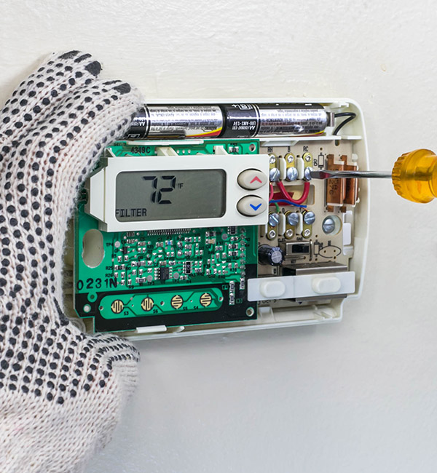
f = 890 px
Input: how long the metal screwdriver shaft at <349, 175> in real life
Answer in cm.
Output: 3.9 cm
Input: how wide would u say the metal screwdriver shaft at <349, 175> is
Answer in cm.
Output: 0.3 cm
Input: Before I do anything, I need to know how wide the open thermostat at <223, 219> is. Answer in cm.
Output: 15.0 cm
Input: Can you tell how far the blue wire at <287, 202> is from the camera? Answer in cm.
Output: 43.4 cm
